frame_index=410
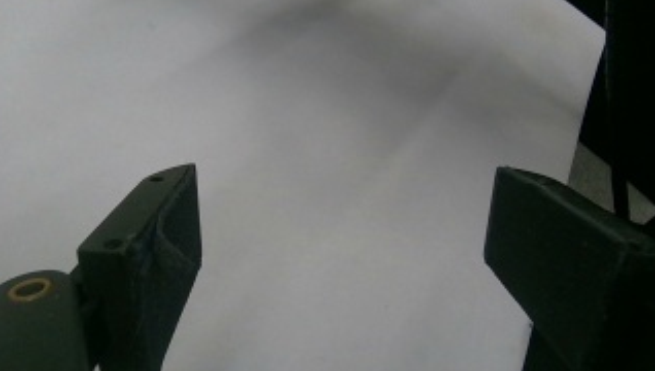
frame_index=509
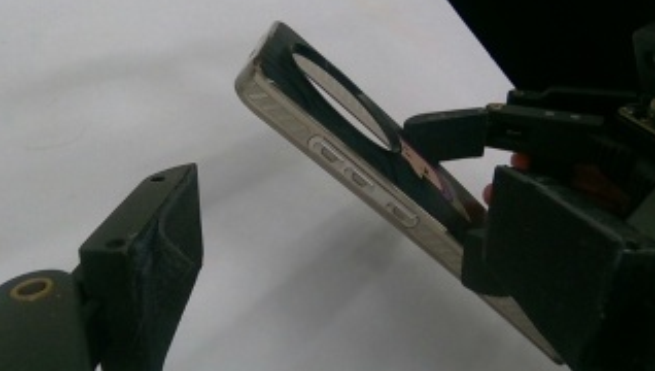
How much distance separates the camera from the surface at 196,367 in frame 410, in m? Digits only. 0.156
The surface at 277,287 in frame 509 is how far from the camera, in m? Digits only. 0.221
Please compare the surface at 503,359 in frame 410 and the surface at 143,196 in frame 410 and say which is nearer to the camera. surface at 143,196 in frame 410
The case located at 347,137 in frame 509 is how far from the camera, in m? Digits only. 0.138
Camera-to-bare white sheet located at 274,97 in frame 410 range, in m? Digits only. 0.243
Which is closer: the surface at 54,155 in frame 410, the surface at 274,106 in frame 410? surface at 54,155 in frame 410
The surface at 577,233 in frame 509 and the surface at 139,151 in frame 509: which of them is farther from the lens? surface at 139,151 in frame 509
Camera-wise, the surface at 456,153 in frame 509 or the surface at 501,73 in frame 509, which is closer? surface at 456,153 in frame 509
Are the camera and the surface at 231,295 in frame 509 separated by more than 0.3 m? Nope
